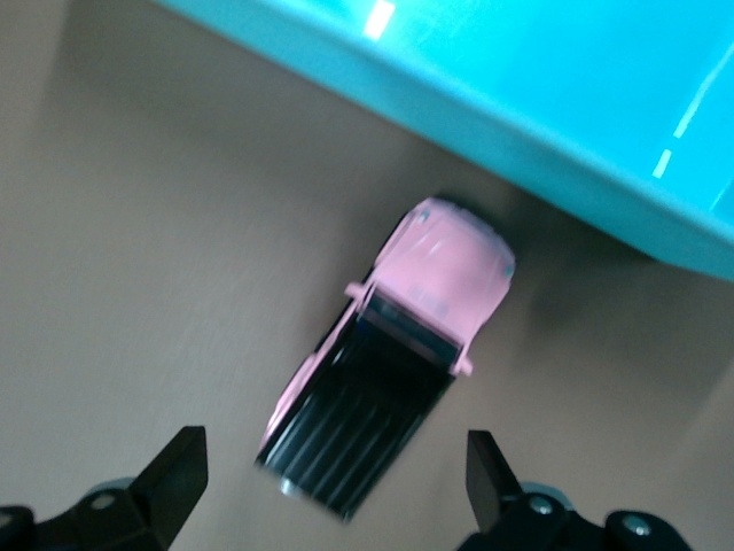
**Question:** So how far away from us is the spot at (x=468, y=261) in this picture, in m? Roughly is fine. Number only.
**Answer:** 0.17

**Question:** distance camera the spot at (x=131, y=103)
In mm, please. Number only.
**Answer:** 203

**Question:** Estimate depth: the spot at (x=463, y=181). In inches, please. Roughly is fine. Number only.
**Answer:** 8

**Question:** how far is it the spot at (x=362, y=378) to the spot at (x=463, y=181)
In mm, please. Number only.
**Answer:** 97

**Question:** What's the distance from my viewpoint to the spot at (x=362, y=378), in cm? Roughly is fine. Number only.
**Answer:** 17

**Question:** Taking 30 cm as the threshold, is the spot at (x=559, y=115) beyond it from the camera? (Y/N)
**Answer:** N

